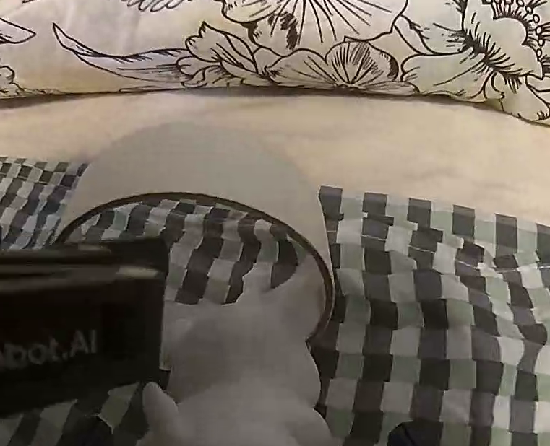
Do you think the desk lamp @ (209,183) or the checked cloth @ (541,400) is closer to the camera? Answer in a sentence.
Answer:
Comparing the desk lamp @ (209,183) and the checked cloth @ (541,400), the smaller distance from the camera belongs to the desk lamp.
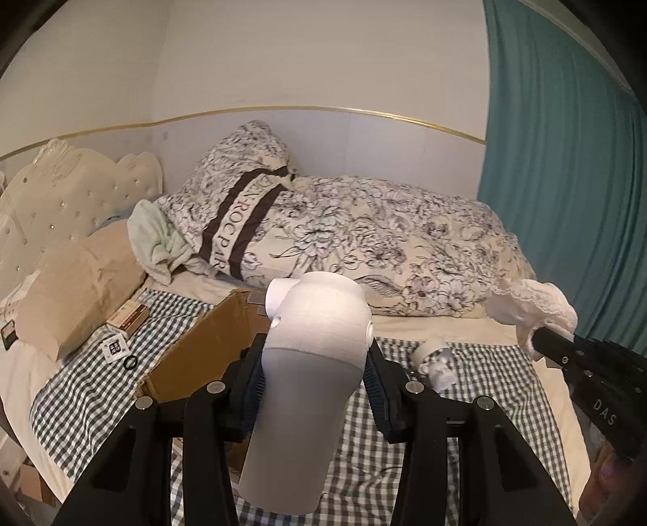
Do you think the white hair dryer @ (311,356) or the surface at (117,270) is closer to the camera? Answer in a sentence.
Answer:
Comparing the white hair dryer @ (311,356) and the surface at (117,270), the smaller distance from the camera belongs to the white hair dryer @ (311,356).
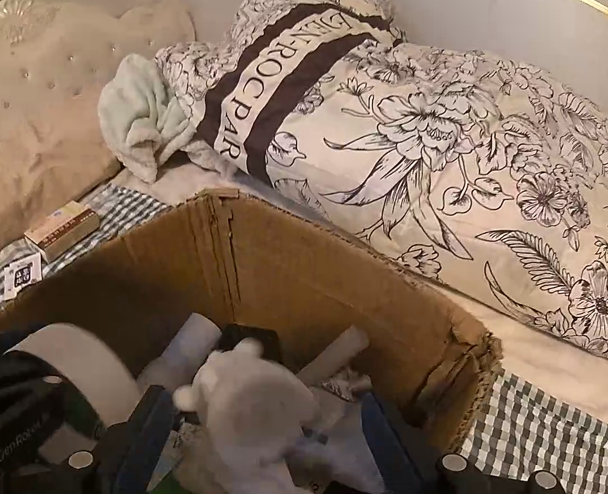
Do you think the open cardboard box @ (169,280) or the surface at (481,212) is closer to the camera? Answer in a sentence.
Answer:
Comparing the open cardboard box @ (169,280) and the surface at (481,212), the smaller distance from the camera belongs to the open cardboard box @ (169,280).
